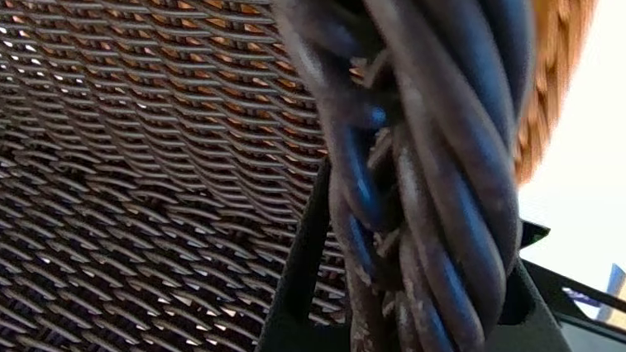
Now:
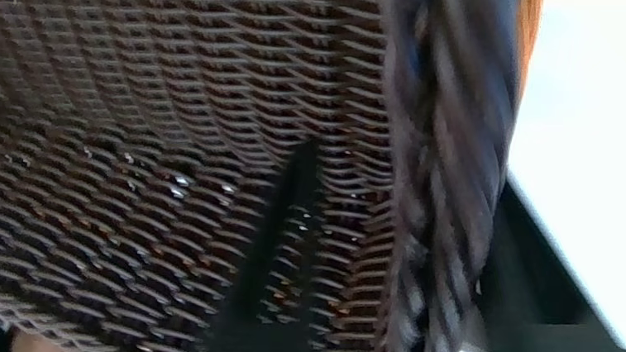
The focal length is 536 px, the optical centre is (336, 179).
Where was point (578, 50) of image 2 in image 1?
out of view
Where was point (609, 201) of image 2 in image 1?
out of view
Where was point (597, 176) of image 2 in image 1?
out of view
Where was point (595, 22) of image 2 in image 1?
out of view
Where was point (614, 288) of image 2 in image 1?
out of view
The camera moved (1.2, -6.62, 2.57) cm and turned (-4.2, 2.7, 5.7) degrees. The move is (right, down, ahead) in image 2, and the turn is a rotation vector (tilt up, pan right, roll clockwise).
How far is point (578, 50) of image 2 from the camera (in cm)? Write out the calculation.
Same point in image 1: out of view, so can't triangulate
Depth by eye ≈ 23.7 cm
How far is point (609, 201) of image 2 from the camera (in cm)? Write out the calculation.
Same point in image 1: out of view, so can't triangulate
Depth by eye ≈ 27.6 cm
